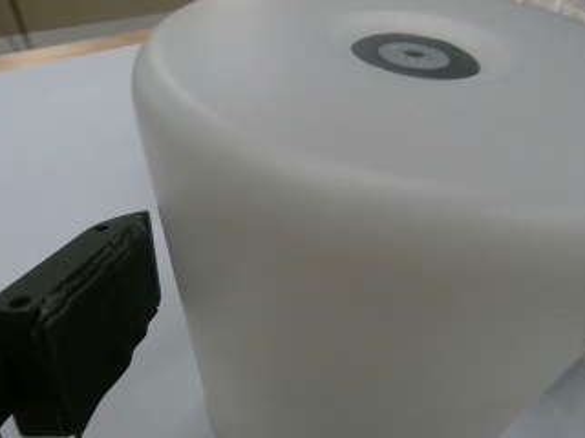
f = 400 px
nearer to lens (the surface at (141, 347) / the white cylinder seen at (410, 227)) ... white cylinder seen at (410, 227)
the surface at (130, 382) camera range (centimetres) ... 14.5
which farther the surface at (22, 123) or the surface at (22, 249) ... surface at (22, 123)
